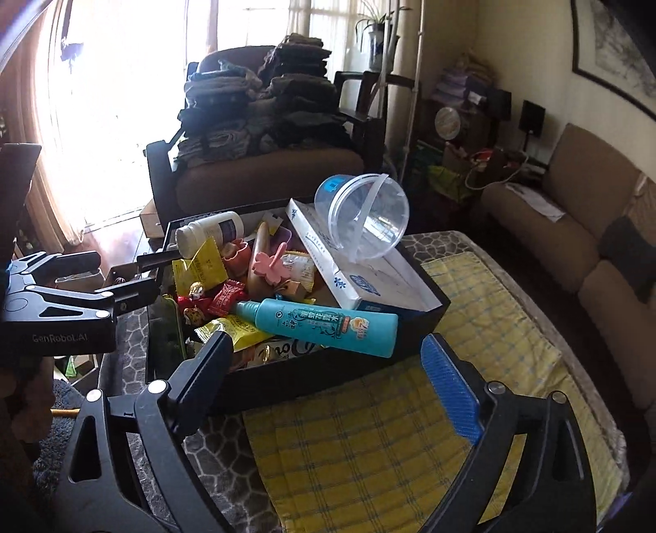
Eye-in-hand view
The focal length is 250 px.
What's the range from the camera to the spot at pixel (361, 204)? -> 28.9 centimetres
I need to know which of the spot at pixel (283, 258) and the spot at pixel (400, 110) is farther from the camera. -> The spot at pixel (400, 110)
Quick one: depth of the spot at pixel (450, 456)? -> 22.0 centimetres
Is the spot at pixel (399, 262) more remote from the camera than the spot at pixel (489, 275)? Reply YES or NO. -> NO
